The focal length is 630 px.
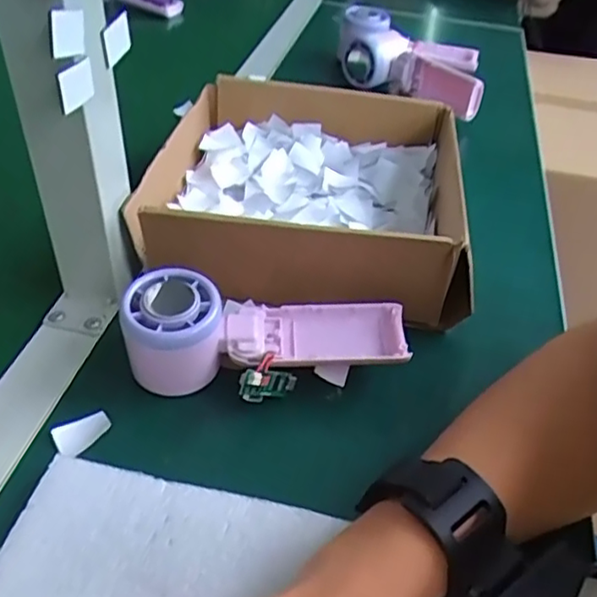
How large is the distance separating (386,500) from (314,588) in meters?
0.055

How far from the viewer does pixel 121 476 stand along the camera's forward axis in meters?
0.320

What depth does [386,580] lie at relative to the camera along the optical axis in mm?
240

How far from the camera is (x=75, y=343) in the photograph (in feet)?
1.315

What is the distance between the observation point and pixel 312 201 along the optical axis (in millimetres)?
486

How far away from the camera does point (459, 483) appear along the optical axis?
0.268 metres

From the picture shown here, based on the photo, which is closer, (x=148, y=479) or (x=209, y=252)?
(x=148, y=479)

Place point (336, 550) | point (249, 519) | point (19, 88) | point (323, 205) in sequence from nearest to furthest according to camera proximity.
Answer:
point (336, 550)
point (249, 519)
point (19, 88)
point (323, 205)

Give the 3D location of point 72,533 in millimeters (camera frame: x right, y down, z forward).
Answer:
(-107, 111, 298)

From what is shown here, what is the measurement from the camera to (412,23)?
1030 millimetres

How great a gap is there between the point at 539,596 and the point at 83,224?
0.313 metres

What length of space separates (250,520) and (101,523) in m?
0.071

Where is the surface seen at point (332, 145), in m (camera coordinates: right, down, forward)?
(0.029, -0.131, 0.539)

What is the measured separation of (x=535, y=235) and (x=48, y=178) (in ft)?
1.653

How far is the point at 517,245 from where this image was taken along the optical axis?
2.277 feet

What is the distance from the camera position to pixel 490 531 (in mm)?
265

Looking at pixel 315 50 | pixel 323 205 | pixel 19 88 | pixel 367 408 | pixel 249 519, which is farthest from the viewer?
pixel 315 50

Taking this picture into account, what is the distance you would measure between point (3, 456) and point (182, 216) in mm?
166

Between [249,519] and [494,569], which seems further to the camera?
[249,519]

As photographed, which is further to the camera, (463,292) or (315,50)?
(315,50)

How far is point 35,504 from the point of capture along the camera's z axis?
306 mm

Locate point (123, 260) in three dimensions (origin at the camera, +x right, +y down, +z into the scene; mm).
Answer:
(-116, -26, 419)

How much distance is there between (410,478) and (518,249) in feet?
1.604
